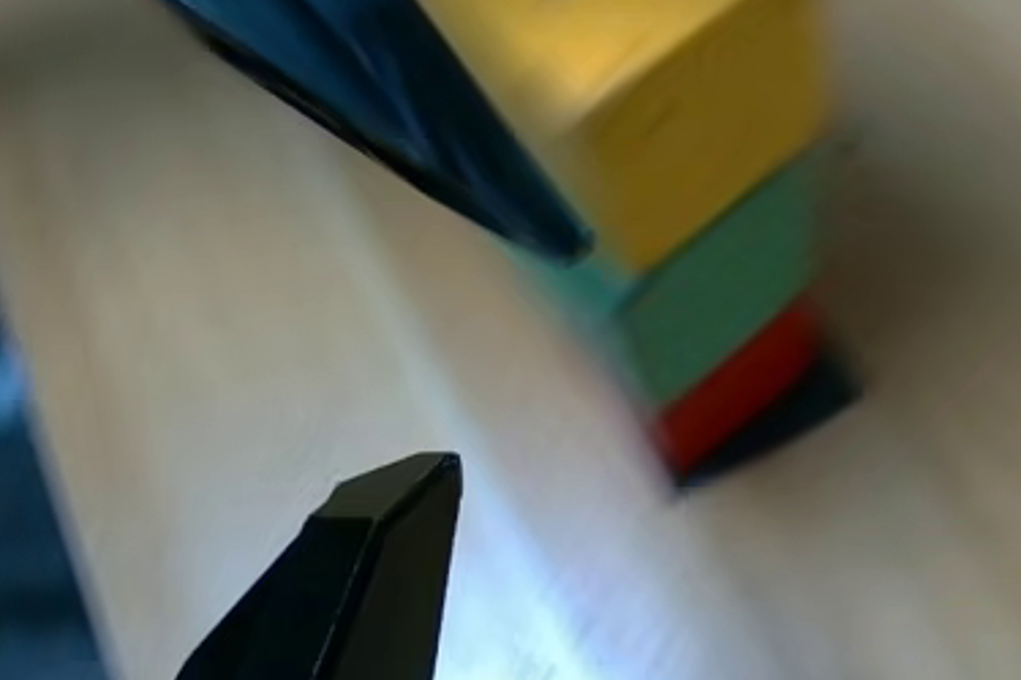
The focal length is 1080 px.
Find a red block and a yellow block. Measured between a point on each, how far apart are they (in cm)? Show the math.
Red block: pixel (771, 363), depth ≈ 22.5 cm
Yellow block: pixel (630, 6), depth ≈ 13.3 cm
Offset across the image ≈ 4.6 cm
Depth offset = 22.5 - 13.3 = 9.2 cm
Distance = √(offset across the image² + depth offset²) = √(4.6² + 9.2²) = 10.3 cm
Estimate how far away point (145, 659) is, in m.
0.235
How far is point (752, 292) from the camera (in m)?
0.191
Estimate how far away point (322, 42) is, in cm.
8.8
